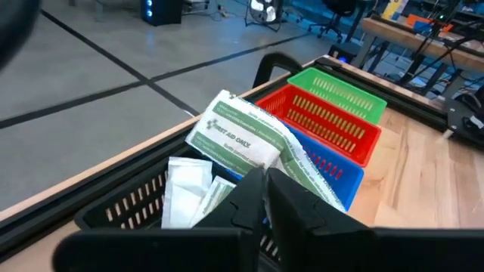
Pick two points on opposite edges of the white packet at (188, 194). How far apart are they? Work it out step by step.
True size ≈ 3.3 cm
Edge pixels: (164, 191), (203, 196)
Size in pixels = √((203 - 164)² + (196 - 191)²) = 39 px
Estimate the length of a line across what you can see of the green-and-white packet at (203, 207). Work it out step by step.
True size ≈ 4.5 cm
Edge pixels: (190, 223), (226, 181)
Size in pixels = √((226 - 190)² + (223 - 181)²) = 55 px
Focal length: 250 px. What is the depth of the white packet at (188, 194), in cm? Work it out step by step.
Distance from the camera = focal length × true size / size in pixels = 250 × 3.3 / 39 = 21.2 cm
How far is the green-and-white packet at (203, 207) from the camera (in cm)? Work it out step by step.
Distance from the camera = focal length × true size / size in pixels = 250 × 4.5 / 55 = 20.5 cm
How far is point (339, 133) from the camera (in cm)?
37.4
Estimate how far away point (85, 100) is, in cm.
169.4
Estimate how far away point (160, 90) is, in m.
1.987
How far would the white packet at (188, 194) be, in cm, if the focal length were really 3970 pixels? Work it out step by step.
Distance from the camera = focal length × true size / size in pixels = 3970 × 3.3 / 39 = 335.9 cm
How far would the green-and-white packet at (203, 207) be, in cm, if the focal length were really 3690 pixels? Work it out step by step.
Distance from the camera = focal length × true size / size in pixels = 3690 × 4.5 / 55 = 301.9 cm
